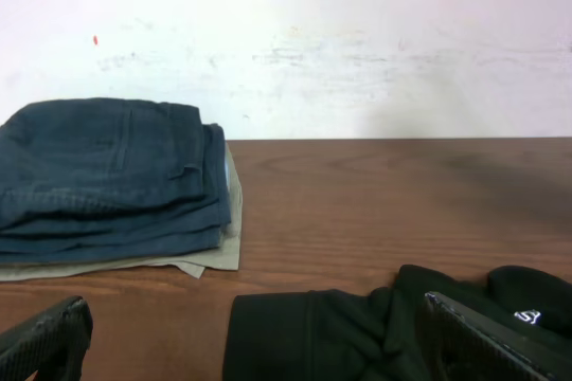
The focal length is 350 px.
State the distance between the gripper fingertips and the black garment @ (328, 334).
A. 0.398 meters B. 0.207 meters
B.
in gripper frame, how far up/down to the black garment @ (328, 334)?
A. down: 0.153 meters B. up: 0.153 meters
A.
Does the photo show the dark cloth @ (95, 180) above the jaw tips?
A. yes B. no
A.
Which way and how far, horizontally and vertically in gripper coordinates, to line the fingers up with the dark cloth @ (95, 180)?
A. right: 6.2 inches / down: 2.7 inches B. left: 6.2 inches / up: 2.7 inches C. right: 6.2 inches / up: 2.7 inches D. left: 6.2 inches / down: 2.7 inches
D.
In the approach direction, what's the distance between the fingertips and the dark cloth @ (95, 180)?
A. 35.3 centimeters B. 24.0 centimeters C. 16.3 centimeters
B.
